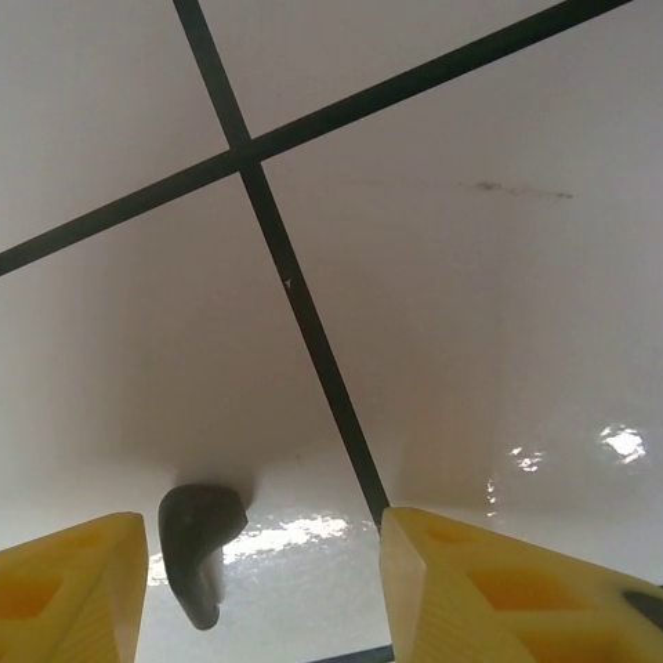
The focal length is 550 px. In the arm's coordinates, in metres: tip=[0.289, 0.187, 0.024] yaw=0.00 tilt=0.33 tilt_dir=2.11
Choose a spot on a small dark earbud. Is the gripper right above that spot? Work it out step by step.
Small dark earbud: pixel (195, 544)
Going straight down, the gripper lands at: (274, 502)
Gap right in the image ≈ -0.014 m
Gap up in the image ≈ -0.005 m
Image right, in the arm's axes = (cos(yaw), sin(yaw)) = (cos(0.00), sin(0.00)) = (1.000, 0.000)
Image up, in the arm's axes = (-sin(yaw), cos(yaw)) = (0.000, 1.000)
Move = gap right × image right + gap up × image up = -0.014 × (1.000, 0.000) + (-0.005) × (0.000, 1.000) = (-0.014, -0.005) m
New position = tip + move = (0.289, 0.187) + (-0.014, -0.005) = (0.275, 0.182) m
Distance to move = √((-0.014)² + (-0.005)²) = 0.015 m
Lined up (within 0.02 m)? 0.015 < 0.02, so yes
